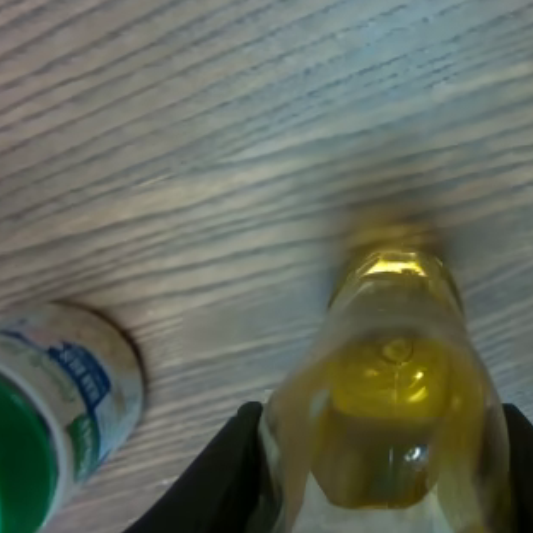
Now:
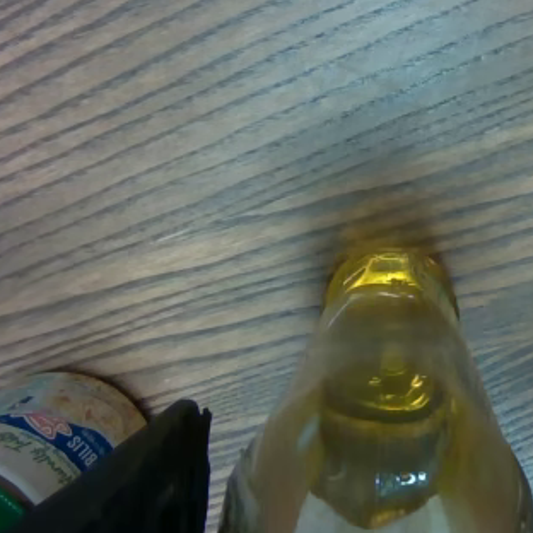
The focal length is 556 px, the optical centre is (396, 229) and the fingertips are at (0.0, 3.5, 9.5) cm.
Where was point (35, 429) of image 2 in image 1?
[31, 341]
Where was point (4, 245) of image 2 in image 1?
[2, 189]
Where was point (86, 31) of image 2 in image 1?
out of view
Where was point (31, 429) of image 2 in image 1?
[28, 341]
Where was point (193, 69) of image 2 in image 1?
[171, 30]
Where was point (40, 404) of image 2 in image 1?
[35, 325]
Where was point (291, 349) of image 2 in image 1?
[261, 283]
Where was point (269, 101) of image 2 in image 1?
[239, 59]
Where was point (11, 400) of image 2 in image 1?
[9, 321]
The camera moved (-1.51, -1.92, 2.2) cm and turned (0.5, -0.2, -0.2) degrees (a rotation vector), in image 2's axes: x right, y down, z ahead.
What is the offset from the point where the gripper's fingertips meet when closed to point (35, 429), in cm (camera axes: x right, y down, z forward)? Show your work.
Same point in image 1: (31, 341)
Lens distortion: small
Without the rotation = (31, 341) rotated by (-0.5, 0.2, 0.2) degrees = (33, 345)
Shift in y = 345 - 429 = -84 px
Pixels from centre = 345 - 229 = 116 px
Depth = (focal length * move down - pixels from centre * move ahead) / shift = (556 * (-1.92) - 116 * 2.2) / (-84) = (-1067.52 - 255.2) / (-84) = -1322.72 / (-84) = 15.7 cm
Right of the camera = (x - centre x) * depth / focal length = (35 - 396) * 15.7 / 556 = -10.2 cm
Down from the camera = (y - centre y) * depth / focal length = (429 - 229) * 15.7 / 556 = 5.6 cm
From the fingertips = (right, down, depth) - fingertips = (-10.2, 5.6, 15.7) - (0.0, 3.5, 9.5) = (-10.2, 2.1, 6.2) cm
Between the fingers? no
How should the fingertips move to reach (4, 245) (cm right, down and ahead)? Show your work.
Same point in image 1: (2, 189)
Lens distortion: small
Without the rotation = (2, 189) rotated by (-0.5, 0.2, 0.2) degrees = (5, 193)
Shift in y = 193 - 245 = -52 px
Pixels from centre = 193 - 229 = -36 px
Depth = (focal length * move down - pixels from centre * move ahead) / shift = (556 * (-1.92) - (-36) * 2.2) / (-52) = (-1067.52 - (-79.2)) / (-52) = -988.32 / (-52) = 19.0 cm
Right of the camera = (x - centre x) * depth / focal length = (4 - 396) * 19.0 / 556 = -13.4 cm
Down from the camera = (y - centre y) * depth / focal length = (245 - 229) * 19.0 / 556 = 0.5 cm
From the fingertips = (right, down, depth) - fingertips = (-13.4, 0.5, 19.0) - (0.0, 3.5, 9.5) = (-13.4, -3.0, 9.5) cm
Between the fingers? no
